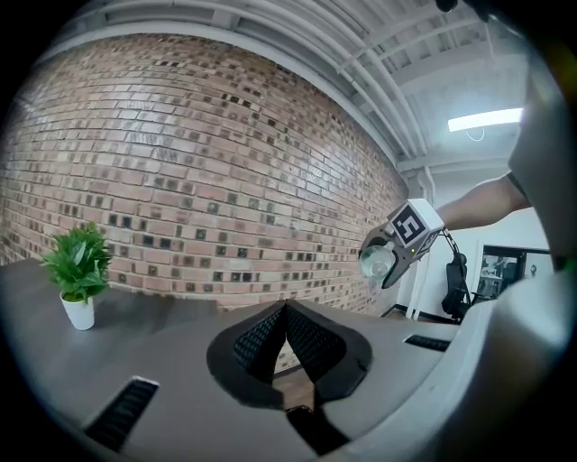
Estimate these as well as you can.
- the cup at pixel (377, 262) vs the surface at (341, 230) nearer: the cup at pixel (377, 262)
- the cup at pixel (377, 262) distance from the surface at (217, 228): 0.582 m
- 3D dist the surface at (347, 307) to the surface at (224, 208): 1.268 m
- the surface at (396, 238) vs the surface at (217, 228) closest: the surface at (396, 238)
